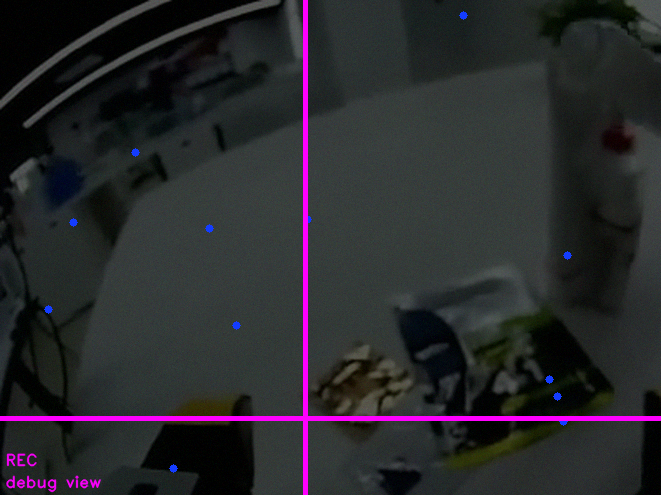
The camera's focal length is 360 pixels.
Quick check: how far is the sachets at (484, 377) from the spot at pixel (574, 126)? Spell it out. One hundred sixty-eight millimetres.
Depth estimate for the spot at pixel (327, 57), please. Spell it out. Two thousand four hundred ninety-three millimetres.
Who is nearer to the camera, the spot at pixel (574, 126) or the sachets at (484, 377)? The spot at pixel (574, 126).
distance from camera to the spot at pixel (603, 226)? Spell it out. One hundred seventy-six millimetres.
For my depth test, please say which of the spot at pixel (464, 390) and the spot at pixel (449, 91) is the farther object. The spot at pixel (449, 91).
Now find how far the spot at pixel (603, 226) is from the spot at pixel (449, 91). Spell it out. Nine hundred thirty-five millimetres.
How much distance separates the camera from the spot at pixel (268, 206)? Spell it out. Five hundred sixty-nine millimetres.
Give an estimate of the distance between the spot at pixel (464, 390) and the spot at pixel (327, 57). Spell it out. Two thousand seven hundred sixty-eight millimetres.
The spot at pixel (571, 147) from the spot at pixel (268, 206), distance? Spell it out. Four hundred seventy-one millimetres.
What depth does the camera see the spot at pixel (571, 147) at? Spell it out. One hundred sixty millimetres.
